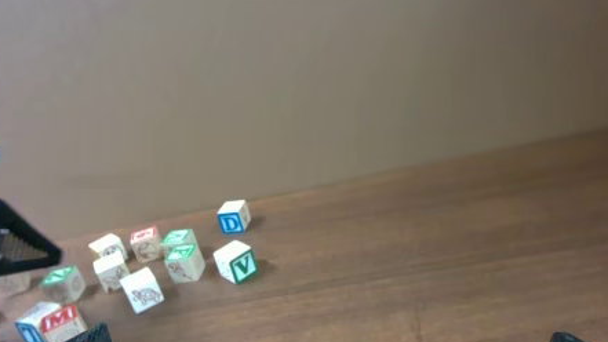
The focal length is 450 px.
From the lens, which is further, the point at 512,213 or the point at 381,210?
the point at 381,210

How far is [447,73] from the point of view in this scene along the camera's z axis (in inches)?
22.43

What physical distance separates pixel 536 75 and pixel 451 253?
303 mm

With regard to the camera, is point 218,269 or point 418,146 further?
point 418,146

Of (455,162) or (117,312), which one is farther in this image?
(455,162)

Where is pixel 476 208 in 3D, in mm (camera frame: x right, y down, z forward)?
(188, 41, 474)

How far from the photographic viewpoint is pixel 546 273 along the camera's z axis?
0.35 m

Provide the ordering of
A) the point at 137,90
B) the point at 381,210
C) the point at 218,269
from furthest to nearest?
the point at 137,90 > the point at 381,210 > the point at 218,269

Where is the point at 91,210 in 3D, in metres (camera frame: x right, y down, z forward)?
(-0.300, 0.056, 0.647)

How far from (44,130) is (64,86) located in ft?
0.23

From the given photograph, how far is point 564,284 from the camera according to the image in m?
0.34

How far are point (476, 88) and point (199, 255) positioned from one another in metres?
0.40

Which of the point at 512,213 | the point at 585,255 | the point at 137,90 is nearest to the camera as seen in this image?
the point at 585,255

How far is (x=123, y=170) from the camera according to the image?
2.047ft

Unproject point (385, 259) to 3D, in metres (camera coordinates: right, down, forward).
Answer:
(0.079, 0.086, 0.428)

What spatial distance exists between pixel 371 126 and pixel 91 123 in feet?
1.20

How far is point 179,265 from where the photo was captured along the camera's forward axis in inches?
18.61

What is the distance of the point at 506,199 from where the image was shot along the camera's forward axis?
0.48m

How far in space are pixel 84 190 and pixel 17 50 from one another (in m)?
0.19

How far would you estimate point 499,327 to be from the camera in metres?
0.32

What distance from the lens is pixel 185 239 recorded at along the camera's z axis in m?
0.50

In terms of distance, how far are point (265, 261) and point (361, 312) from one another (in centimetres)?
14.3

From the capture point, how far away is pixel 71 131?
602 millimetres
